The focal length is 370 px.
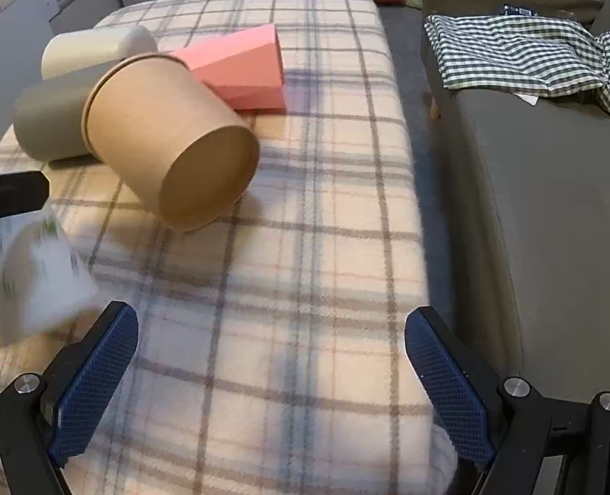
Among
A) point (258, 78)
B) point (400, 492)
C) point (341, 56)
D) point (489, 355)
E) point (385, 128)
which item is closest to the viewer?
point (400, 492)

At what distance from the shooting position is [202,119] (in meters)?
0.177

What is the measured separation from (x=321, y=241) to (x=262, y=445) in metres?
0.120

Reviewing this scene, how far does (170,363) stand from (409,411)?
125 mm

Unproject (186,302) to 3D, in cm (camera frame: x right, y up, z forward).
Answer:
(-6.6, -3.2, 20.3)

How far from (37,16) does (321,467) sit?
1.680 m

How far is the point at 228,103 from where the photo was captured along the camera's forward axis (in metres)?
0.267

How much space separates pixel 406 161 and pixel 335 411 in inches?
6.79

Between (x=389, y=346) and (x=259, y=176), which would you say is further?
(x=259, y=176)

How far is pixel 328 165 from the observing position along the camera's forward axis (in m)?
0.253

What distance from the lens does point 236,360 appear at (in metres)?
0.187

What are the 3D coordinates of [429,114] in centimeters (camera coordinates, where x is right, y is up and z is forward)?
(37.8, 38.8, 102.6)

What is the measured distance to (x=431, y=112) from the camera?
39.55 inches

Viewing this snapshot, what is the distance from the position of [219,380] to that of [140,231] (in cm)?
11.2

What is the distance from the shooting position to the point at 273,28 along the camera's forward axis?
0.796ft

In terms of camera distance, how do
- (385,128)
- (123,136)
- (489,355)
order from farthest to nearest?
(489,355) > (385,128) > (123,136)

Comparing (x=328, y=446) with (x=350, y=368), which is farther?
(x=350, y=368)

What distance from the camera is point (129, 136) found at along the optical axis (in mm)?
180

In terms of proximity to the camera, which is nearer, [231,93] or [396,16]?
[231,93]

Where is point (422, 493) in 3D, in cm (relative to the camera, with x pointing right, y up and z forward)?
(6.0, -12.2, 14.8)

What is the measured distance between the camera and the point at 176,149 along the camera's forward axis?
169 millimetres

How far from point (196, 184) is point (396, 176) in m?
0.132

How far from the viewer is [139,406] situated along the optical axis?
17.2cm
